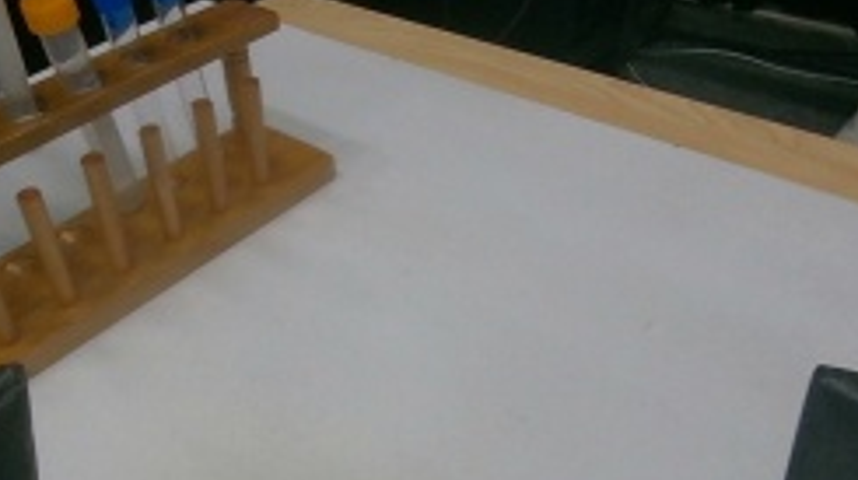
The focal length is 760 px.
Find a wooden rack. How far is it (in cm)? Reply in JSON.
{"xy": [36, 299], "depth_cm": 34.0}
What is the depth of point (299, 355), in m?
0.326
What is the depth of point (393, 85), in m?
0.501
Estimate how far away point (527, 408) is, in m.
0.299
